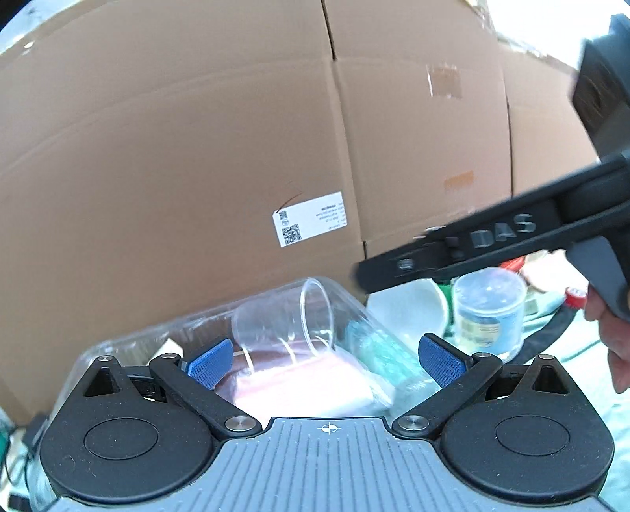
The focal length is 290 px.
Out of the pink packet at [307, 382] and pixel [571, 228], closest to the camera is pixel [571, 228].
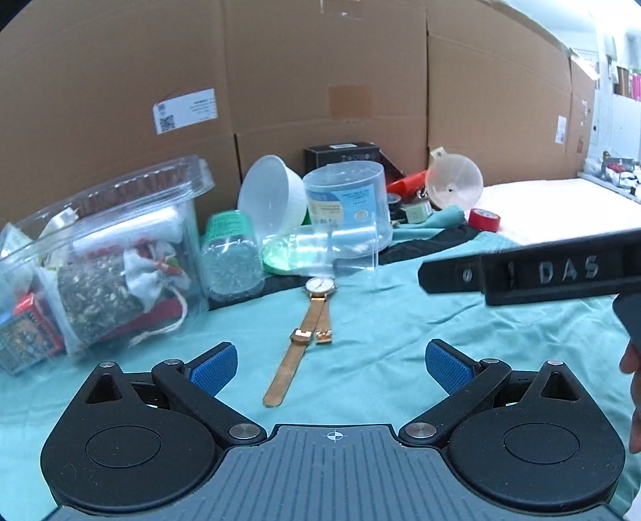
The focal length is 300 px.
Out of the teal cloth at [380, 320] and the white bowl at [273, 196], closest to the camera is the teal cloth.
